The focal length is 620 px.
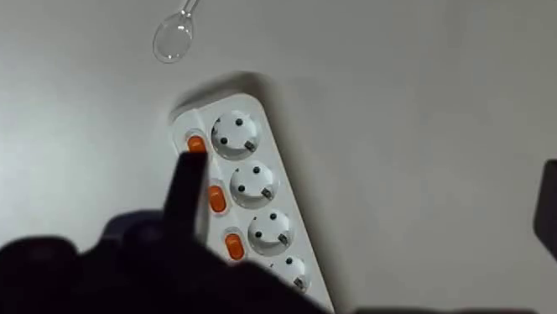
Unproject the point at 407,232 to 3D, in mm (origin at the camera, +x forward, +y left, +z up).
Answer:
(583, -119, -69)

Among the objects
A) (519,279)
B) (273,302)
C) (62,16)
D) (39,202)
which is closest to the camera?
(273,302)

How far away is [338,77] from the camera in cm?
52.4

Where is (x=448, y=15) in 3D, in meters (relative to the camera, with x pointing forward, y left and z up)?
(0.539, -0.149, 0.125)

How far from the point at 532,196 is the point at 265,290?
57.6 cm

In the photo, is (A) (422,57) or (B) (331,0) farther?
(A) (422,57)

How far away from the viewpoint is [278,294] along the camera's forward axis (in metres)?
0.093

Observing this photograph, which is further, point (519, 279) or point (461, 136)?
point (519, 279)

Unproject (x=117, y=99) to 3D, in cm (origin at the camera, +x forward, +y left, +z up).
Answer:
(47.7, 12.6, 4.5)

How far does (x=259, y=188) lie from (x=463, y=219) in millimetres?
217

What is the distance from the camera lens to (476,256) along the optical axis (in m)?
0.612

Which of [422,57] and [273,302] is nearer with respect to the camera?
[273,302]

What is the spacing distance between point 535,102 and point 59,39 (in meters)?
0.431

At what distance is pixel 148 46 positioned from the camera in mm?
472

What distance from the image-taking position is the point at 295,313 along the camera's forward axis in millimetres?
89

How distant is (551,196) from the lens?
0.518 feet

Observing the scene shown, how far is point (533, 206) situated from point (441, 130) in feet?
0.436

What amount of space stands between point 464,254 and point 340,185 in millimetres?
152

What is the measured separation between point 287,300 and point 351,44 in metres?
0.447

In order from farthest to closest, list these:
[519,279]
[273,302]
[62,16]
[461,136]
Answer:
[519,279]
[461,136]
[62,16]
[273,302]

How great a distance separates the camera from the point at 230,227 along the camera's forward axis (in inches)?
19.09

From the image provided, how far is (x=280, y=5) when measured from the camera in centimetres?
49.3

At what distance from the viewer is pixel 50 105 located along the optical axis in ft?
1.521
